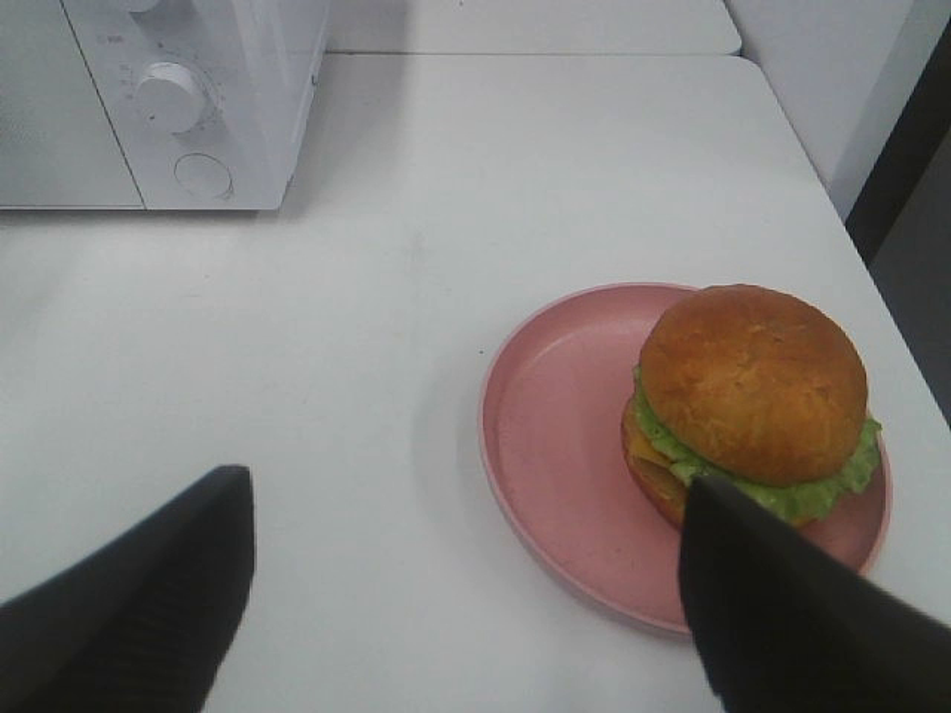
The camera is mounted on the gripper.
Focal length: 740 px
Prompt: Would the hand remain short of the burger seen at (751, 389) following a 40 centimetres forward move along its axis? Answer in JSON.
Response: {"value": false}

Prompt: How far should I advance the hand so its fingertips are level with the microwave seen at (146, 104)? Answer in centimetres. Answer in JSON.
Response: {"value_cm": 34.7}

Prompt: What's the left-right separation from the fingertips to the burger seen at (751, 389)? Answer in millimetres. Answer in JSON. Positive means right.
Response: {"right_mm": 123}

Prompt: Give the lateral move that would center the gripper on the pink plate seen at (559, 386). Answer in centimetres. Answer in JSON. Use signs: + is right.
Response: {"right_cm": 5.4}

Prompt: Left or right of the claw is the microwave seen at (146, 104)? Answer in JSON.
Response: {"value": "left"}

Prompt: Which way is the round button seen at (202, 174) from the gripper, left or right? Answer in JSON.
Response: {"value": "left"}

